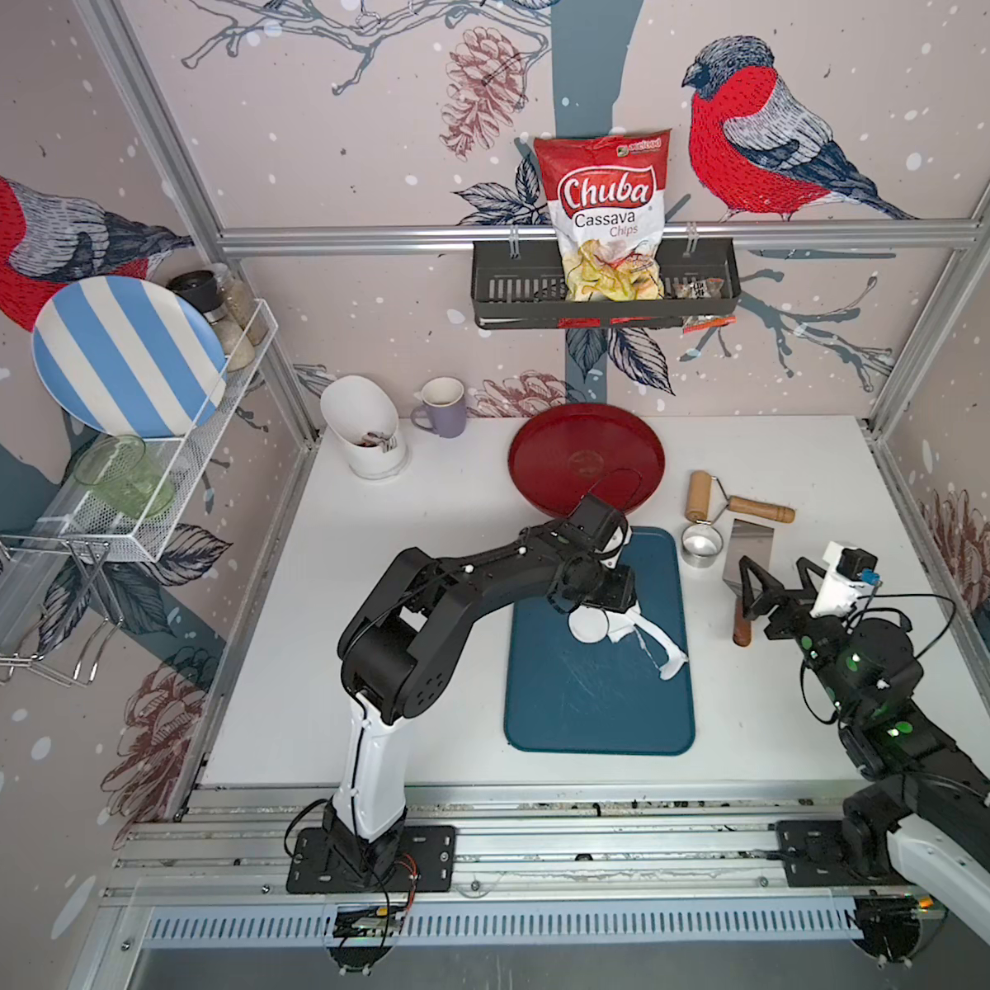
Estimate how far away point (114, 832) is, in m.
0.758
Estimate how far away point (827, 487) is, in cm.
114.3
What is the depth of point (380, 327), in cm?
111.6
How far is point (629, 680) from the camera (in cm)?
89.3
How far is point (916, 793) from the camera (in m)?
0.571
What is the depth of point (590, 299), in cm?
88.2
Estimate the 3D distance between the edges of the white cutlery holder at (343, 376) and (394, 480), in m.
0.210
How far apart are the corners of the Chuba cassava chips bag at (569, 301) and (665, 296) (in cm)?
14.3
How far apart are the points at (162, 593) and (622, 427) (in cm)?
84.6
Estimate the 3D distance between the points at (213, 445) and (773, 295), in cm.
93.3
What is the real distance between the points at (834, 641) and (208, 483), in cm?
94.1
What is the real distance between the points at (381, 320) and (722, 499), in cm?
70.8
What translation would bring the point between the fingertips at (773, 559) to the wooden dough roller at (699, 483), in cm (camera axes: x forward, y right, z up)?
31.9, -2.7, 9.7
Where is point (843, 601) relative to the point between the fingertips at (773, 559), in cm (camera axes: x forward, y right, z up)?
-10.6, 4.3, -3.3
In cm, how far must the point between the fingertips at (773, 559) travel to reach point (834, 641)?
14.0
